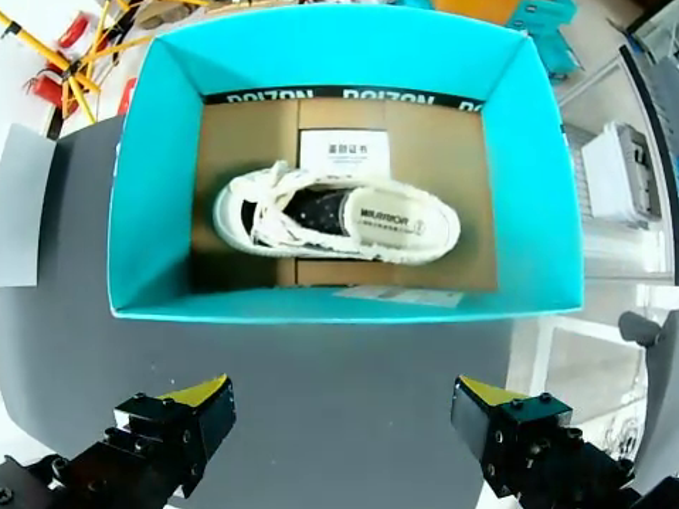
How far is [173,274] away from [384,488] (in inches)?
15.77

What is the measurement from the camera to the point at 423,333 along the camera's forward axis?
341 millimetres

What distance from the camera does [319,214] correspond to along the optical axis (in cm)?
26.8

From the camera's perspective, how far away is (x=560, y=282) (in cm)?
21.9

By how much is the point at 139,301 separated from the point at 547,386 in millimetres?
1385

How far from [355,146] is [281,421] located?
1.181 feet

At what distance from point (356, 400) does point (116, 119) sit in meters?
0.58

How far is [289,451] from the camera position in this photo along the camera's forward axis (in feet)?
1.09

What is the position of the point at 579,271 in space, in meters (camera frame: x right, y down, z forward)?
(0.202, 0.010, 0.194)

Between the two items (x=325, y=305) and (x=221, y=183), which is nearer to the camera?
(x=325, y=305)

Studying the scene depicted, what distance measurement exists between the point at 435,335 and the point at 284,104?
0.35m

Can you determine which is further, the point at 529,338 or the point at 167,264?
the point at 529,338

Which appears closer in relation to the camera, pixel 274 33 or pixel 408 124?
pixel 274 33

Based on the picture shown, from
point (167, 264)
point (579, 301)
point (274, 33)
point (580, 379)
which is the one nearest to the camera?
point (579, 301)

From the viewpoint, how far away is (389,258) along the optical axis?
0.28 m

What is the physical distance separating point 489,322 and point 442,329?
0.07 metres

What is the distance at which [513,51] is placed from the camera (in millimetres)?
234

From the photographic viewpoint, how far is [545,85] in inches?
8.28

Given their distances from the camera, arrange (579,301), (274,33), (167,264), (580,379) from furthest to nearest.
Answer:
(580,379) → (167,264) → (274,33) → (579,301)

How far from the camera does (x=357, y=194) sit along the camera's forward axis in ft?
0.85

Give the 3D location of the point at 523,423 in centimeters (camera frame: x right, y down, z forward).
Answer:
(5.2, 4.6, 6.2)

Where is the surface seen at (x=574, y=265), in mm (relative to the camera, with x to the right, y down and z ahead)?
(201, 5, 199)

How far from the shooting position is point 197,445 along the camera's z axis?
7.2 cm
